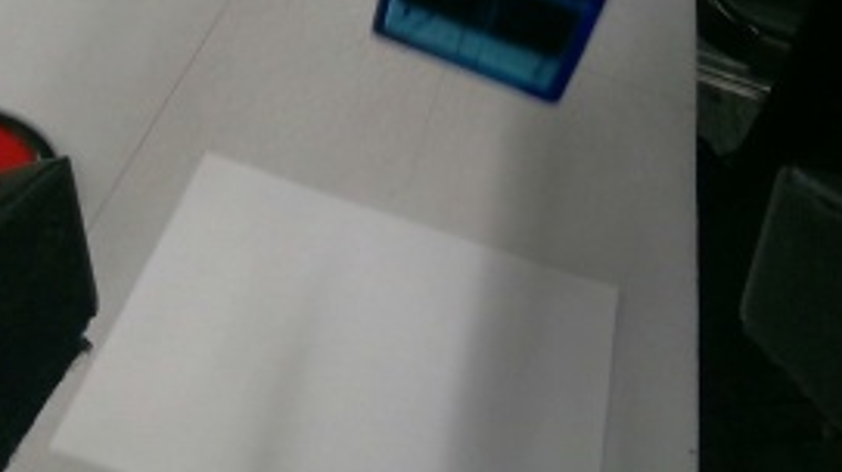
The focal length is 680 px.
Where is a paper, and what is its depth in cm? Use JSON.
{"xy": [346, 380], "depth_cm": 19.8}
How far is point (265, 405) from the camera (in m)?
0.190
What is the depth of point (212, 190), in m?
0.224
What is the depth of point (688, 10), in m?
0.322
